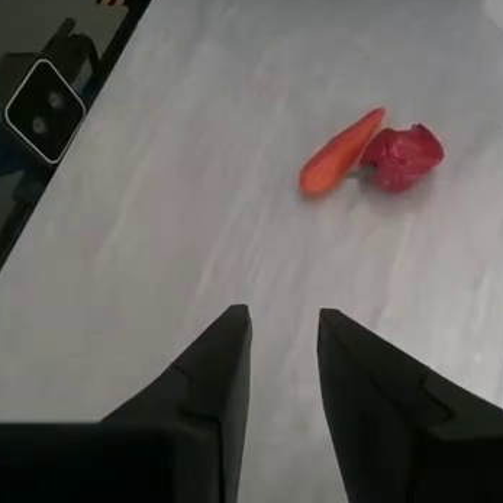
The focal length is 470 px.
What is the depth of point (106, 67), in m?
0.29
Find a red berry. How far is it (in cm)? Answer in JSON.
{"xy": [402, 154], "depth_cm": 19.8}
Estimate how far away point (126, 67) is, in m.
0.29
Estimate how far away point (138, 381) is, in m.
0.20
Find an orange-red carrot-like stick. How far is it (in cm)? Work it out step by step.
Position in the image: (341, 152)
Opposite edges: (328, 140), (356, 164)
Span in the image = sqrt((356 - 328)^2 + (164 - 140)^2) = 37 px
Actual span: about 1.7 cm
Depth = focal length * actual span / span in the image = 470 * 1.7 / 37 = 21.6 cm
